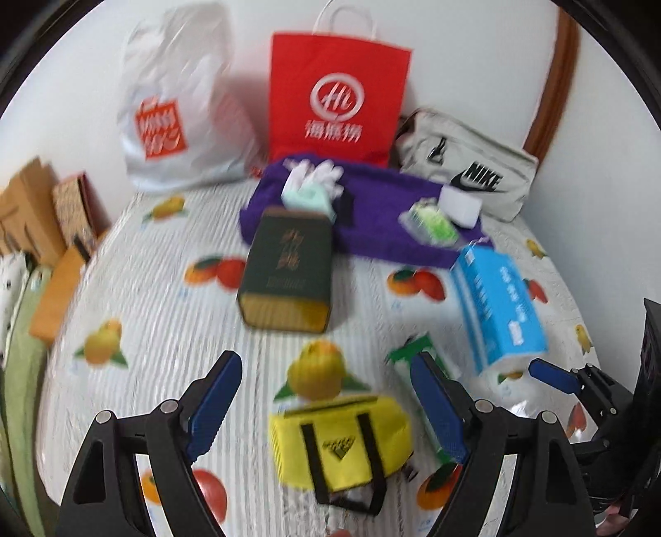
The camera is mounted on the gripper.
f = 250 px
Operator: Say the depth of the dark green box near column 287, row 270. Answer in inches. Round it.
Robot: Roughly 9 in.
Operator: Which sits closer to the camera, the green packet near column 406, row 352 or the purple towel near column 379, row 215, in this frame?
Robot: The green packet is closer.
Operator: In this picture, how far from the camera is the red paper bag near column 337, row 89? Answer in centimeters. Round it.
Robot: It's roughly 32 cm from the lens.
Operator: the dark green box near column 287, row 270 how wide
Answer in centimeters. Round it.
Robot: 8 cm
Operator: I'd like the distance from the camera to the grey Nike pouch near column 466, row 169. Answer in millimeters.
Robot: The grey Nike pouch near column 466, row 169 sits about 411 mm away.
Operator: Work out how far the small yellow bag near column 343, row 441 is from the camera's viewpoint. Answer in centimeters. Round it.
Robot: Depth: 17 cm.
